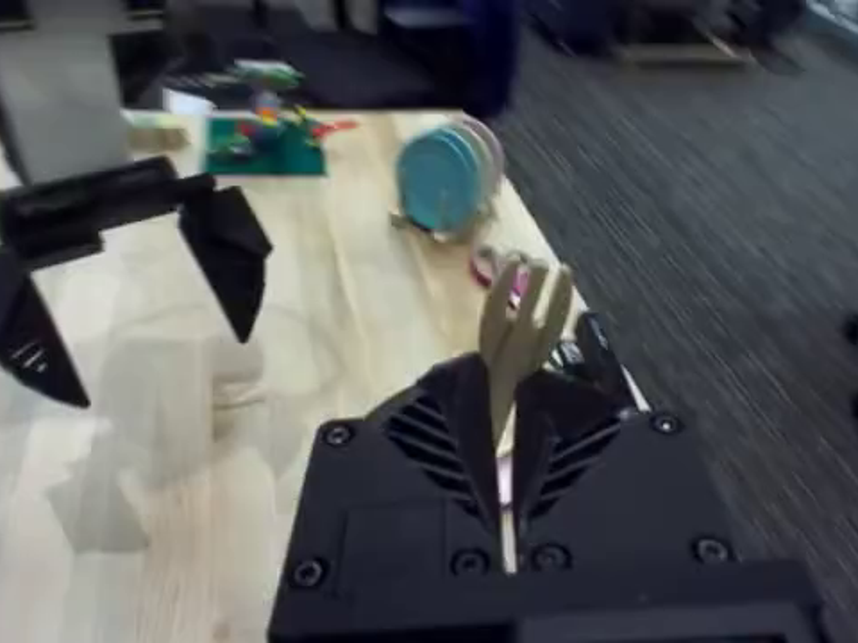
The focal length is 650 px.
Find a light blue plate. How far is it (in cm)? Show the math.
Position in the image: (438, 163)
Edges: (438, 129), (438, 231)
Apparent size = 231 - 129 = 102 px
Actual size ≈ 12.1 cm
Depth = focal length · actual size / apparent size = 650 · 12.1 / 102 = 77.1 cm
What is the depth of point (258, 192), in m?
0.819
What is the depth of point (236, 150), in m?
0.864
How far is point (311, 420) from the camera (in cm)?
57.5
